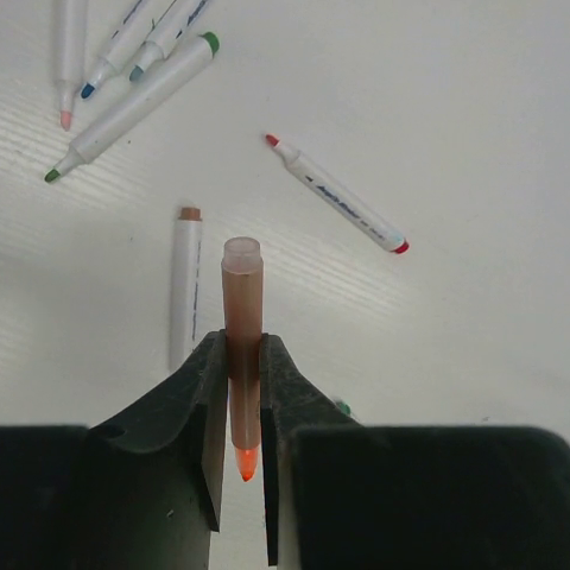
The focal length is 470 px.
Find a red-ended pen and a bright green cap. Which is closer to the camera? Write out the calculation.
Red-ended pen: at (305, 171), depth ≈ 26.3 cm
Bright green cap: at (210, 38), depth ≈ 23.8 cm
Compare the depths: 23.8 < 26.3
Closer: bright green cap
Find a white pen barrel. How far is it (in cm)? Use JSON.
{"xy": [187, 240], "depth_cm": 24.7}
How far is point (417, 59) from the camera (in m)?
0.283
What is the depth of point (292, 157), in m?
0.261
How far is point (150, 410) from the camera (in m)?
0.085
